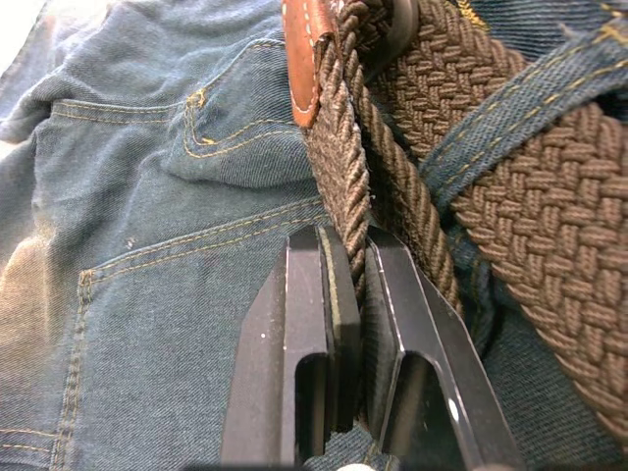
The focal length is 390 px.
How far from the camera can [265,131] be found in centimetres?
14.3

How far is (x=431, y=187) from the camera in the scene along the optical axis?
0.086 metres

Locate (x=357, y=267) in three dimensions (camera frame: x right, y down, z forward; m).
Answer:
(0.009, 0.006, 0.073)

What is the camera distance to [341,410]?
0.066m

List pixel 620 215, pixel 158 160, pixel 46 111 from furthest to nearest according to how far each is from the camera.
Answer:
pixel 46 111, pixel 158 160, pixel 620 215

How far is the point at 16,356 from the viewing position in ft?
0.613

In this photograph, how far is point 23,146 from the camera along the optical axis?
0.231 meters

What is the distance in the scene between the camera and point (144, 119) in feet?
0.665

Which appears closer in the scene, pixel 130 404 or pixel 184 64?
pixel 130 404

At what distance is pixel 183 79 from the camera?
7.82 inches

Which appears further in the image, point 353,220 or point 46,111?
point 46,111

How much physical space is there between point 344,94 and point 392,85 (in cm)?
2.3

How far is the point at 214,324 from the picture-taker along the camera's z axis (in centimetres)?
14.7

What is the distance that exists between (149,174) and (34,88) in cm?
11.5

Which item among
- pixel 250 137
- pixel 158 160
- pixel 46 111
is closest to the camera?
pixel 250 137

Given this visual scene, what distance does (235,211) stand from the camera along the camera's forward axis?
0.155 meters

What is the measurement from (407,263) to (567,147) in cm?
3.9

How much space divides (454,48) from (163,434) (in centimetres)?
15.6

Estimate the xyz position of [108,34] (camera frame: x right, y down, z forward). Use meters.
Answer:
(-0.122, -0.119, 0.231)

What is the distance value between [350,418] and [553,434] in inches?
2.09

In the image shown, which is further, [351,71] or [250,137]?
[250,137]

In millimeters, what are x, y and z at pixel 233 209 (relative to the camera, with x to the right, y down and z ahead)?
(-32, -10, 156)

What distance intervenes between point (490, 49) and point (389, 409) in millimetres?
77
